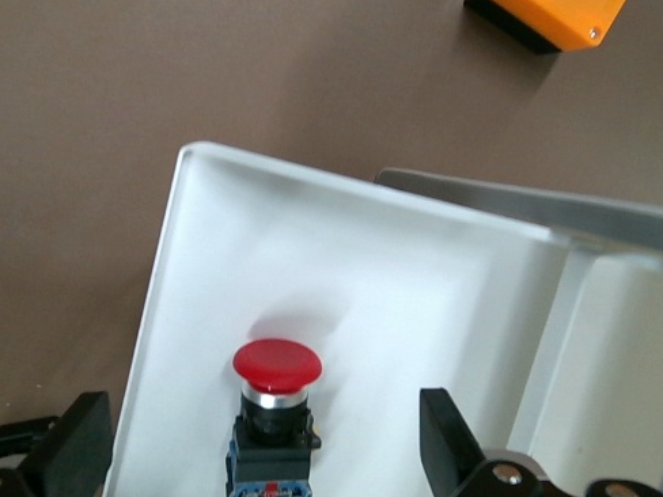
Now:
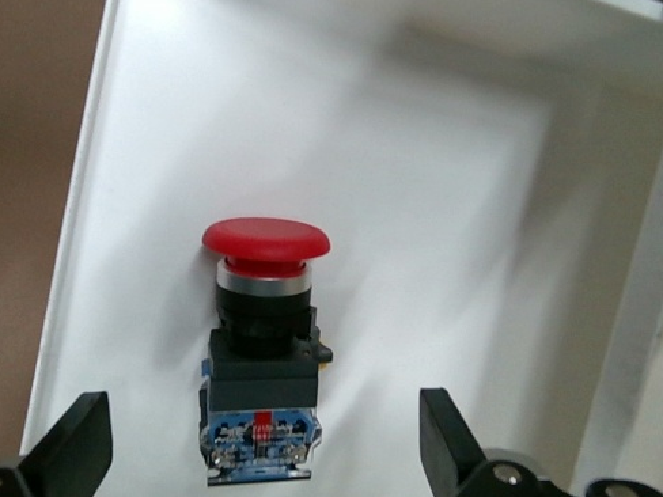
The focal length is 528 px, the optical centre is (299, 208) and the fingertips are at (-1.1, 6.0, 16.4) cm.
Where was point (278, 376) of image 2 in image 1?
[283, 458]
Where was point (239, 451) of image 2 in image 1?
out of view
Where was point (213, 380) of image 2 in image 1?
[238, 461]
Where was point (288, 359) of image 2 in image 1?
[290, 446]
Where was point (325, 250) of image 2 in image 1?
[318, 375]
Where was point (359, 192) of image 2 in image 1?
[346, 320]
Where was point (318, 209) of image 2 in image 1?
[316, 333]
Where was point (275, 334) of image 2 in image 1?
[281, 431]
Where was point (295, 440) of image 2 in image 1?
out of view
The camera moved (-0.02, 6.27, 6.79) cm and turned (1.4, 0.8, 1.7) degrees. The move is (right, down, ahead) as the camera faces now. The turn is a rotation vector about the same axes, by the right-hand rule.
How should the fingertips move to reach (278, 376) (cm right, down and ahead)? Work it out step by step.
In image 1: (283, 458)
Lens distortion: small
With the camera's turn undone = (283, 458) rotated by (-1.4, -0.8, -1.7) degrees = (283, 475)
Parallax in y = 475 - 376 = 99 px
Pixels from centre = 475 - 208 = 267 px
Depth = (focal length * move down - pixels from centre * move ahead) / parallax = (528 * 6.27 - 267 * 6.79) / 99 = (3310.56 - 1812.93) / 99 = 1497.63 / 99 = 15.1 cm
Right of the camera = (x - centre x) * depth / focal length = (278 - 299) * 15.1 / 528 = -0.6 cm
Down from the camera = (y - centre y) * depth / focal length = (376 - 208) * 15.1 / 528 = 4.8 cm
From the fingertips = (right, down, depth) - fingertips = (-0.6, 4.8, 15.1) - (-1.1, 6.0, 16.4) = (0.5, -1.2, -1.3) cm
Between the fingers? maybe
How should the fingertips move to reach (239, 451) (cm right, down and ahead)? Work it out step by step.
In image 1: out of view, so can't triangulate
Depth ~ 15.6 cm
Right of the camera = (x - centre x) * depth / focal length = (239 - 299) * 15.6 / 528 = -1.8 cm
Down from the camera = (y - centre y) * depth / focal length = (451 - 208) * 15.6 / 528 = 7.2 cm
From the fingertips = (right, down, depth) - fingertips = (-1.8, 7.2, 15.6) - (-1.1, 6.0, 16.4) = (-0.7, 1.2, -0.8) cm
Between the fingers? maybe
